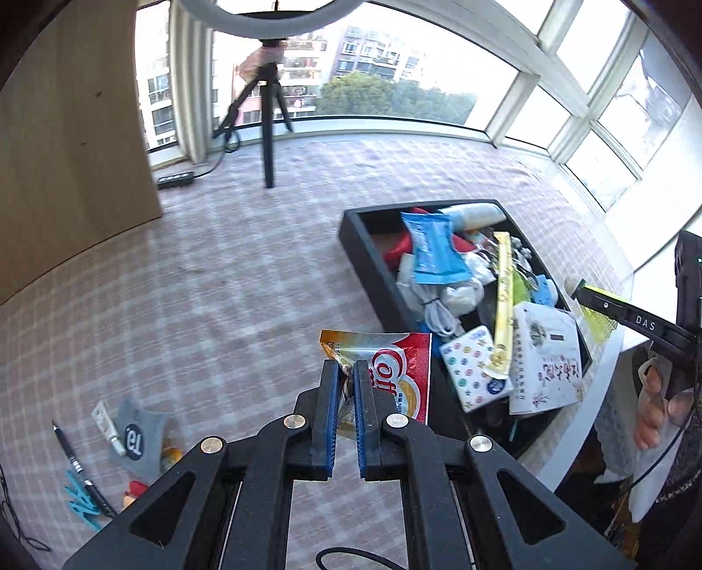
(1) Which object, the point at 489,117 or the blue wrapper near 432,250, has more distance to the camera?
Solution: the point at 489,117
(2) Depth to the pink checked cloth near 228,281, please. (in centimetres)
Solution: 28.2 centimeters
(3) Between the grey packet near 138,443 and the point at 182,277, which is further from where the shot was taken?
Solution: the point at 182,277
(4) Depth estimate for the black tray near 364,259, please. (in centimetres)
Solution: 29.8 centimeters
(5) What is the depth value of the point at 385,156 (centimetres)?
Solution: 48.8 centimeters
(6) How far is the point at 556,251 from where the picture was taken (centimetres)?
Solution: 53.0 centimeters
